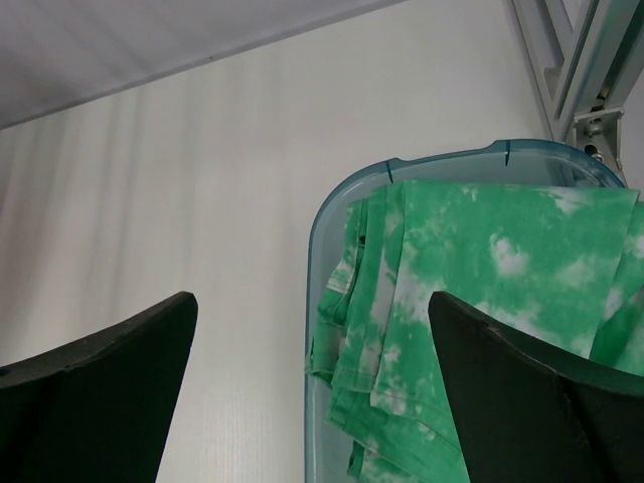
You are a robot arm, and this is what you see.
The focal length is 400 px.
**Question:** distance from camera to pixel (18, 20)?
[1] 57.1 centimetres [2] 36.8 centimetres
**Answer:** [1] 57.1 centimetres

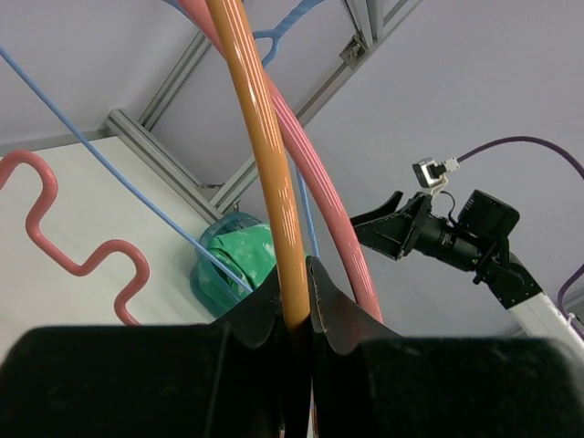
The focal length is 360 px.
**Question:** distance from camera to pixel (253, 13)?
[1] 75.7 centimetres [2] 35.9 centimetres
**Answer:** [1] 75.7 centimetres

